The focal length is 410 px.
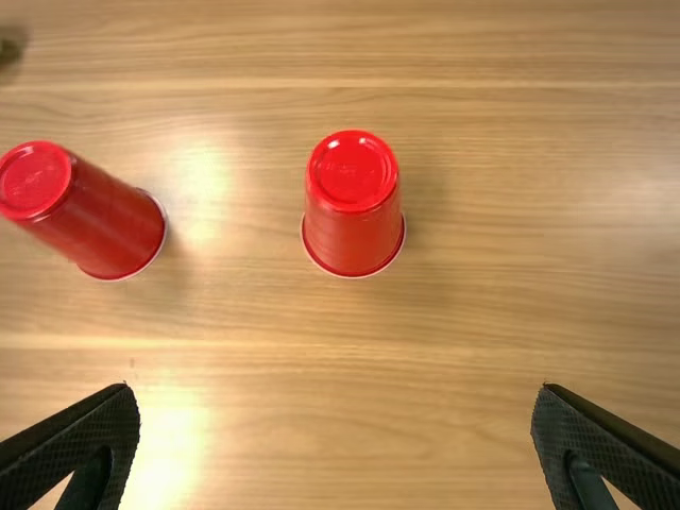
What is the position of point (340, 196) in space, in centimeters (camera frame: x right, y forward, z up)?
(0.5, 27.1, 4.0)

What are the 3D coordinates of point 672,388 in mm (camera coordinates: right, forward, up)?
(274, 330, -106)

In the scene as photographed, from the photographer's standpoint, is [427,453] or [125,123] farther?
[125,123]

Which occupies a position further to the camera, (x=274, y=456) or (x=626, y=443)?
(x=274, y=456)

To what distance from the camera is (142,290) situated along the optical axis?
0.377 metres

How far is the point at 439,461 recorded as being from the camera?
0.324m

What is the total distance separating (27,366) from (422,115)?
1.432 ft

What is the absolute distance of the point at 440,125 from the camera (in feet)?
1.336

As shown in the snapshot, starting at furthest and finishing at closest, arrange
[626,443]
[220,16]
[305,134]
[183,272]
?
[220,16], [305,134], [183,272], [626,443]

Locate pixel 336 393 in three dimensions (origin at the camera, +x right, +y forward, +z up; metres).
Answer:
(0.003, 0.343, -0.114)

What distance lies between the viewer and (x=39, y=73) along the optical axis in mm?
453

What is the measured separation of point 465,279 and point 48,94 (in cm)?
47.8

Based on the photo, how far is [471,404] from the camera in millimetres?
335

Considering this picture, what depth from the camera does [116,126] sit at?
16.84 inches

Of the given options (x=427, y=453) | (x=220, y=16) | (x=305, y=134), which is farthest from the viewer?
(x=220, y=16)

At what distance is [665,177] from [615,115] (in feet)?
0.249

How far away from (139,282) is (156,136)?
15.3 cm

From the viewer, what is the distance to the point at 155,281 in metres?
0.379

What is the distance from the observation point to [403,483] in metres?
0.321

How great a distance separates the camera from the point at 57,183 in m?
0.286

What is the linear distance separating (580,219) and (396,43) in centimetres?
25.8

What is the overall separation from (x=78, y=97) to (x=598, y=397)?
1.902 feet

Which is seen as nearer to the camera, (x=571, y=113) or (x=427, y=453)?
(x=427, y=453)
